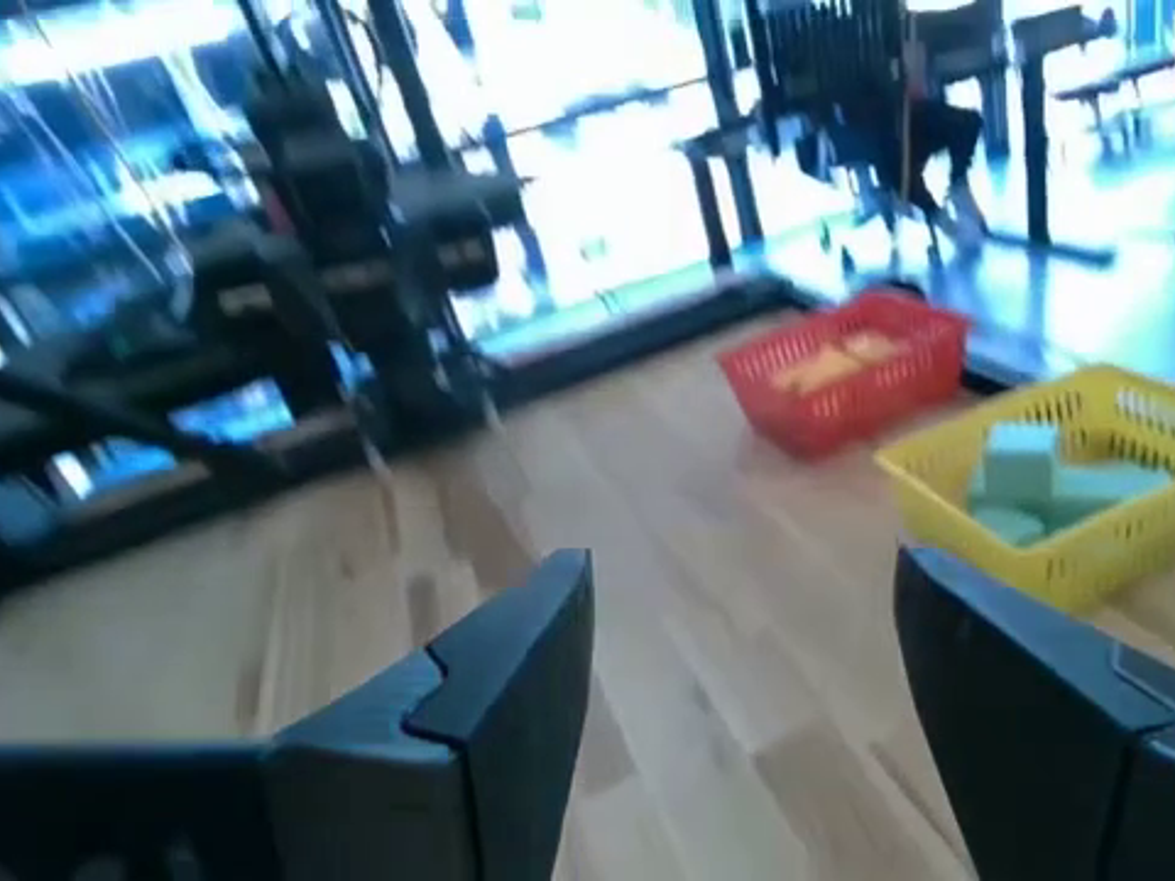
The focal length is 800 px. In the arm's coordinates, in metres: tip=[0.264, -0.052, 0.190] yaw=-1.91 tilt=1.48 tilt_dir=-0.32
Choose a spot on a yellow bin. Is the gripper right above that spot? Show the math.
Yellow bin: at (1129, 417)
Where the gripper would land: below the image
Offset right in the image: about 0.203 m
Offset up in the image: about 0.303 m
Image right, in the arm's axes = (cos(yaw), sin(yaw)) = (cos(-1.91), sin(-1.91)) = (-0.333, -0.943)
Image up, in the arm's axes = (-sin(yaw), cos(yaw)) = (0.943, -0.333)
Move = offset right * image right + offset up * image up = 0.203 * (-0.333, -0.943) + 0.303 * (0.943, -0.333) = (0.218, -0.292) m
Target = tip + move = (0.264, -0.052) + (0.218, -0.292) = (0.482, -0.344) m
Distance to move = sqrt(0.218^2 + (-0.292)^2) = 0.364 m
Lined up (within 0.02 m)? 0.364 >= 0.02, so no
